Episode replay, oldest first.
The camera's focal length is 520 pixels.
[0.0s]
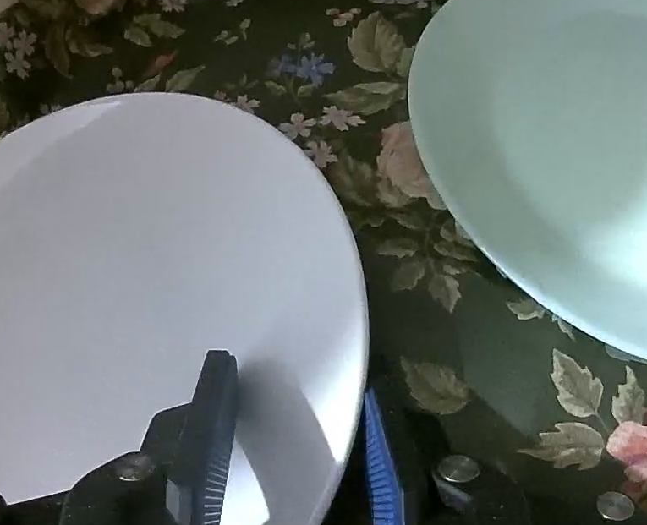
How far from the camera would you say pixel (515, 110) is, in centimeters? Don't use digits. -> seventeen centimetres
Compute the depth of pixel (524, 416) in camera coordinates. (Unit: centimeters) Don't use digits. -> twelve centimetres
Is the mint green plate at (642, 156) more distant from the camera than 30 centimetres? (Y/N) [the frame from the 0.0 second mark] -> N
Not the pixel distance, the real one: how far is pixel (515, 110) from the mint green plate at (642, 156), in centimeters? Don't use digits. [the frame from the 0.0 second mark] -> five centimetres
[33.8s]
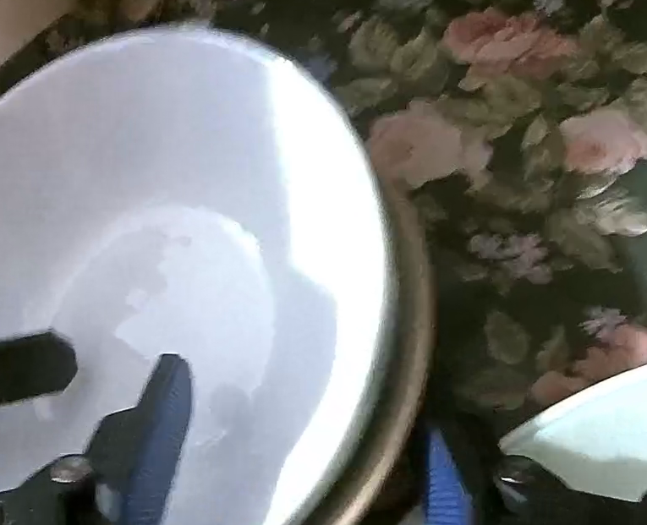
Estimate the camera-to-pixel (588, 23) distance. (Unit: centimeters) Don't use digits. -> twenty centimetres
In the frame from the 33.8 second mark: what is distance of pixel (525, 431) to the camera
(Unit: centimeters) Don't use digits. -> ten centimetres
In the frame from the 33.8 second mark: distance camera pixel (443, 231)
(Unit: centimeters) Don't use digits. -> seventeen centimetres
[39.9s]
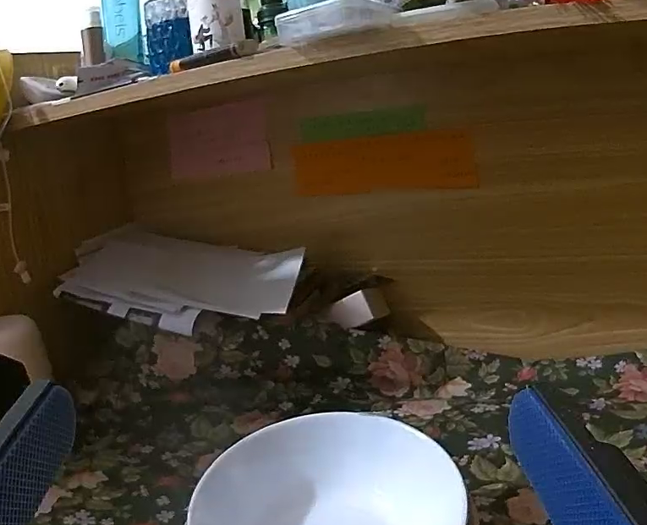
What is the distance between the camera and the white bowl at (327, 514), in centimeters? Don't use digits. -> twenty-nine centimetres
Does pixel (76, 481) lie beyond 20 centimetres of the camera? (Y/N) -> Y
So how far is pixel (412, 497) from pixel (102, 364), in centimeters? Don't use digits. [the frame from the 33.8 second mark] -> ten centimetres
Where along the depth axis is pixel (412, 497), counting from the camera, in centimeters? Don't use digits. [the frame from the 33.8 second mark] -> thirteen centimetres
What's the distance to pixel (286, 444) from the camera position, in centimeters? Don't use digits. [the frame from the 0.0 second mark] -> eleven centimetres
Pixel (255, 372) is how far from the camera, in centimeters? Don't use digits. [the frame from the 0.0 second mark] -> twelve centimetres
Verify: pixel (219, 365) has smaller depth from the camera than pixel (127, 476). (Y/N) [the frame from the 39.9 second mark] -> N
